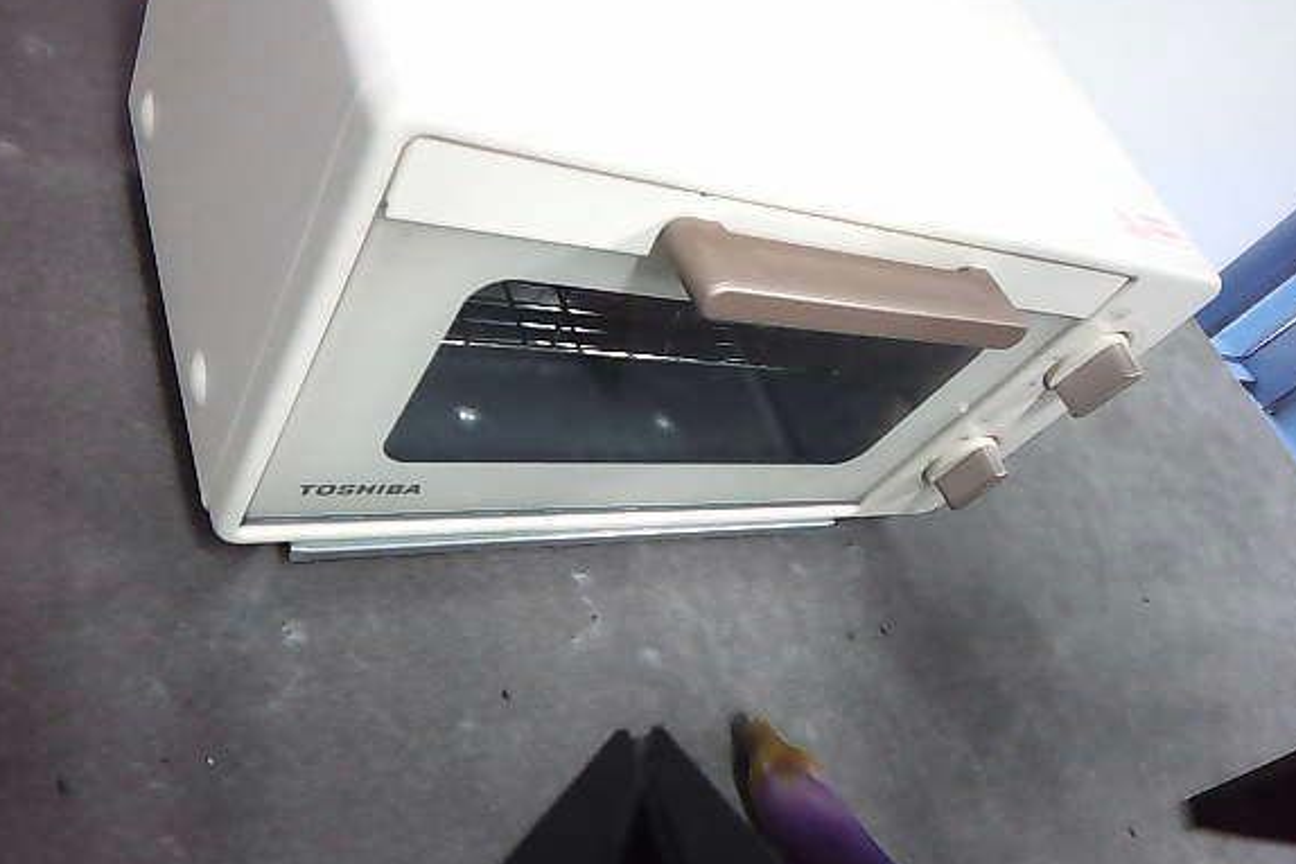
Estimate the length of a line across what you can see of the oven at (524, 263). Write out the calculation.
True size ≈ 40.5 cm
Endpoints: (154, 263), (1202, 263)
Size in the image = 1202 - 154 = 1048 px
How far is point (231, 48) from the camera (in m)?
0.30
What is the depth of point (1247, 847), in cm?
57.6
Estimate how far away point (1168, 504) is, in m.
0.76
